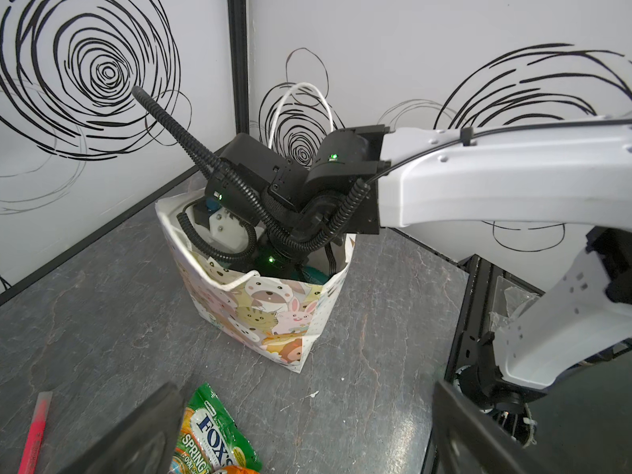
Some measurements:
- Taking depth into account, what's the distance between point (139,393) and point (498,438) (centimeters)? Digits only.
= 49.1
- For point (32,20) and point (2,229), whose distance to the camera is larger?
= point (2,229)
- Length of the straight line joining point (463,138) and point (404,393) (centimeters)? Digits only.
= 42.0
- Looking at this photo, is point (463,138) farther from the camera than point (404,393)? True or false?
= False.
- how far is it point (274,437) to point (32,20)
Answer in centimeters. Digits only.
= 65.2
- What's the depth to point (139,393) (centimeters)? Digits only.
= 39.7
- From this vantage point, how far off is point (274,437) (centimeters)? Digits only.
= 39.6
